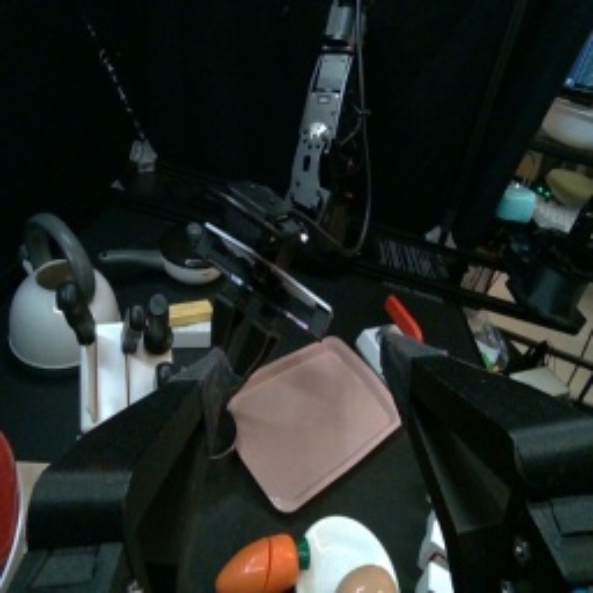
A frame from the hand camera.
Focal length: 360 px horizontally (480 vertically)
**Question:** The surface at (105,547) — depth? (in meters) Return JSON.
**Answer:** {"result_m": 0.07}

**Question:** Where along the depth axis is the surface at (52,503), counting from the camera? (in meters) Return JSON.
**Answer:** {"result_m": 0.07}

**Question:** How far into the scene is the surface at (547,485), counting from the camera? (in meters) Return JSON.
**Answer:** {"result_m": 0.07}

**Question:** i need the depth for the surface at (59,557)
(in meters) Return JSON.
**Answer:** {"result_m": 0.07}

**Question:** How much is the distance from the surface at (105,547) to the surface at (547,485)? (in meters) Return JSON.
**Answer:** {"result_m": 0.09}

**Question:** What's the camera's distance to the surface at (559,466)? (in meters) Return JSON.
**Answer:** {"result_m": 0.07}

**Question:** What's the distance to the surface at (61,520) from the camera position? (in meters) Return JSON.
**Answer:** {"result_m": 0.07}

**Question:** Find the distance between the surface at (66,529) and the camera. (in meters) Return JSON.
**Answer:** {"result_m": 0.07}

